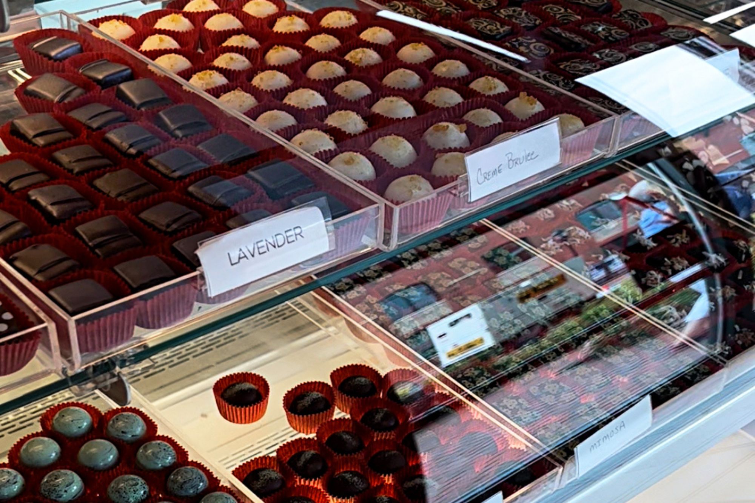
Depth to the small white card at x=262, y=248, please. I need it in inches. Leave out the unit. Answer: 28.5
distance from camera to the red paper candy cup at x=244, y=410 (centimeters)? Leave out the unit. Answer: 94.3
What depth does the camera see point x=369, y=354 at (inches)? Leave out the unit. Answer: 39.6
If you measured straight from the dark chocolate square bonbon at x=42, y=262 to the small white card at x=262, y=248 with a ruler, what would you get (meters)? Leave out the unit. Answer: 0.112
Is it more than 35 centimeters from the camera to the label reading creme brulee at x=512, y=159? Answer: yes
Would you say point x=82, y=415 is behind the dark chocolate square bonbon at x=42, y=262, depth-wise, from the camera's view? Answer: yes
